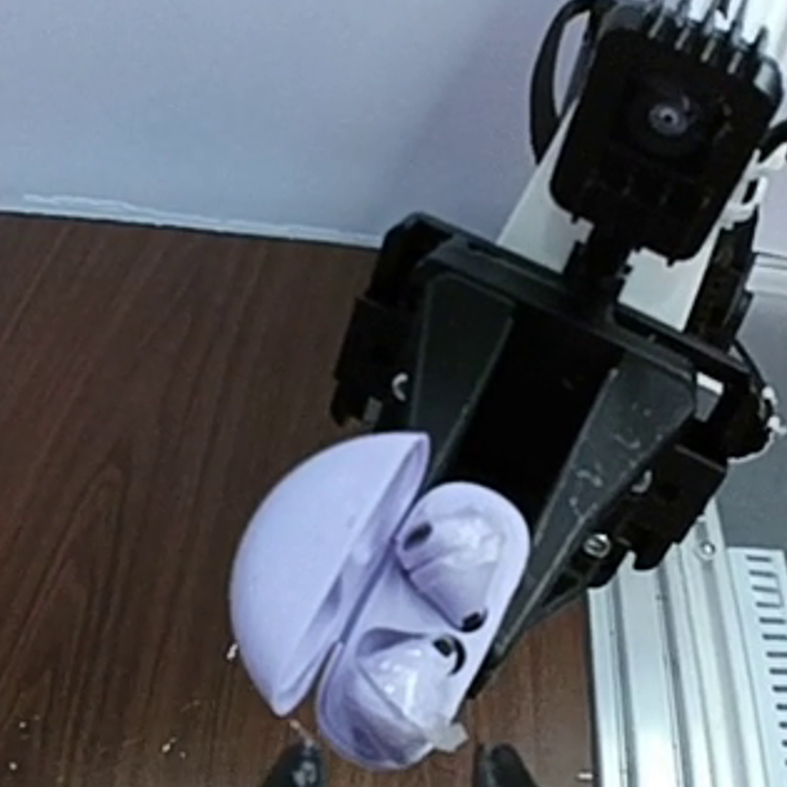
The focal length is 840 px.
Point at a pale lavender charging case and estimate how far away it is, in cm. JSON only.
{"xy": [328, 608], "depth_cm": 11.3}
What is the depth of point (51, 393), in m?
0.520
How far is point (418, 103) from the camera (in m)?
0.655
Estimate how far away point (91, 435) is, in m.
0.497
